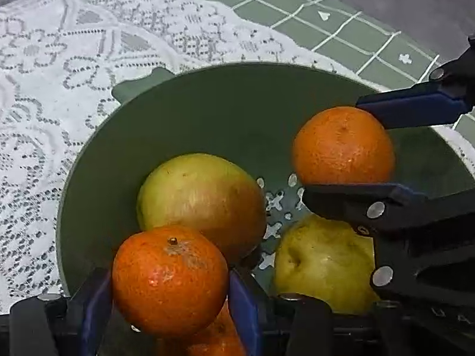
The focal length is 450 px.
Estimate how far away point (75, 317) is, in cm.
10.5
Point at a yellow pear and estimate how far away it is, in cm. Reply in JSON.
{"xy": [323, 261], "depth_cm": 18.6}
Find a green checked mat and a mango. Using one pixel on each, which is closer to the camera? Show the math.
Green checked mat: pixel (291, 2), depth: about 43.9 cm
Mango: pixel (203, 202), depth: about 20.4 cm
Depths: 20.4 < 43.9
Closer to the camera: mango
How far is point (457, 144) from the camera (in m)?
0.309
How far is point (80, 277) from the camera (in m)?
0.164
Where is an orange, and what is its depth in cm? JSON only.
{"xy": [169, 282], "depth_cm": 13.7}
